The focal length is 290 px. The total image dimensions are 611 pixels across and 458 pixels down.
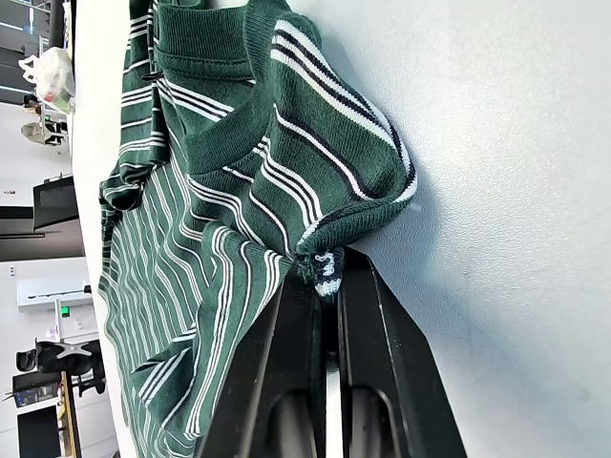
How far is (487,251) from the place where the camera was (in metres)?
0.079

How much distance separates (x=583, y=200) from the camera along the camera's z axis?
0.213 ft

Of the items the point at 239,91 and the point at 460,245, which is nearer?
the point at 460,245

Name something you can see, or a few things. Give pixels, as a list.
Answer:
- T-shirt (316, 218)

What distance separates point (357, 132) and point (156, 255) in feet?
0.728

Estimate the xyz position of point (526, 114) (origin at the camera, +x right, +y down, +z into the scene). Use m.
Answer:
(0.052, -0.032, 0.071)

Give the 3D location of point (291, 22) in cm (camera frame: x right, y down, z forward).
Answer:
(-0.8, -7.0, 9.2)

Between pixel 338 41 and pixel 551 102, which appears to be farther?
pixel 338 41

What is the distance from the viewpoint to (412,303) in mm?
94

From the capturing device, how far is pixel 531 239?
0.072 meters

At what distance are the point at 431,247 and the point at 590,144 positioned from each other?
43 mm

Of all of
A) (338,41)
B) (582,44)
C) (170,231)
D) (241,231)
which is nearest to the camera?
(582,44)

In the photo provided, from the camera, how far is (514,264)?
0.246ft

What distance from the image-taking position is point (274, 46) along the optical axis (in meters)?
0.096

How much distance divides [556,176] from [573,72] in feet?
0.077

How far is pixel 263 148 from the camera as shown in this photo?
0.427ft

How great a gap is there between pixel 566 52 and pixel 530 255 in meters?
0.048

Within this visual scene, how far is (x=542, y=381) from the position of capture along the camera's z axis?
0.072 meters
